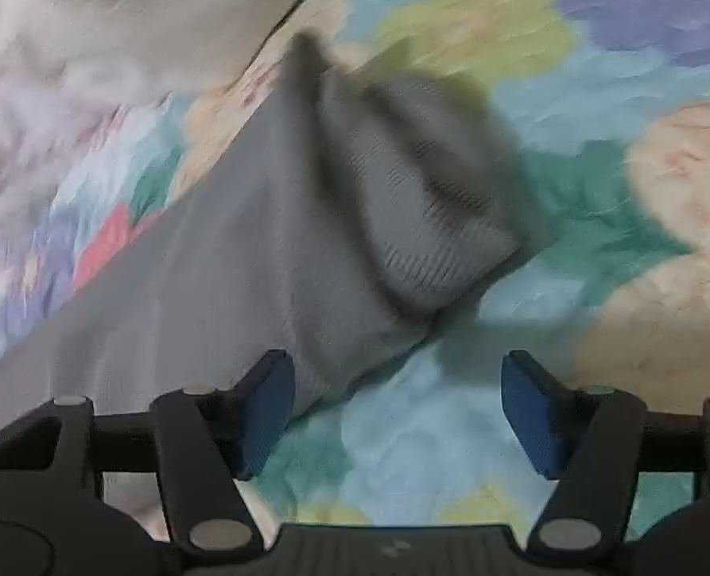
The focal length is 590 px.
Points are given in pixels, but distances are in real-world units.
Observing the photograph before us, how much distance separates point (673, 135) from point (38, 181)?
535 millimetres

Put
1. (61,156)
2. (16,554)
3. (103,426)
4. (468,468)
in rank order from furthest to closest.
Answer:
(61,156) > (468,468) > (103,426) > (16,554)

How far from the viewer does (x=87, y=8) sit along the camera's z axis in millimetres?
321

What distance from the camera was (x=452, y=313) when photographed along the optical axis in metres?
0.195

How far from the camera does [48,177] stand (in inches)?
20.02

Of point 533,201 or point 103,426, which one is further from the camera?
point 533,201

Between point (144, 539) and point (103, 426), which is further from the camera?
point (103, 426)

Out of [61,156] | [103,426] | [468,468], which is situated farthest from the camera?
[61,156]

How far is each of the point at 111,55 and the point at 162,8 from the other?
0.044m

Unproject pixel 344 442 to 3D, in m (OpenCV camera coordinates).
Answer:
(-0.004, 0.052, 0.194)

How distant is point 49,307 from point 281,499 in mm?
288

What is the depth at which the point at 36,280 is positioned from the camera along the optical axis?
1.402ft

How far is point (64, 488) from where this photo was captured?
66mm

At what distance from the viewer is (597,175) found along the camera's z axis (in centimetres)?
18.4

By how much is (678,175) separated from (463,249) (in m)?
0.077

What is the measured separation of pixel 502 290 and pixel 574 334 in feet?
0.099

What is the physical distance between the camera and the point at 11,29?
32.1 centimetres

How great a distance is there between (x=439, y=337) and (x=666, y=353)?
2.92 inches

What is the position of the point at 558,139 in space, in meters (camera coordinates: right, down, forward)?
(0.073, -0.053, 0.200)

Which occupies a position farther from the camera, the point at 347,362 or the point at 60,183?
the point at 60,183

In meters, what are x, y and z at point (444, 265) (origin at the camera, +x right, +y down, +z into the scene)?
(0.024, -0.006, 0.161)

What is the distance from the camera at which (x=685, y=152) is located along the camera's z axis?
0.548ft

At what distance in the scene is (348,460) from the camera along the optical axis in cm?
19.0
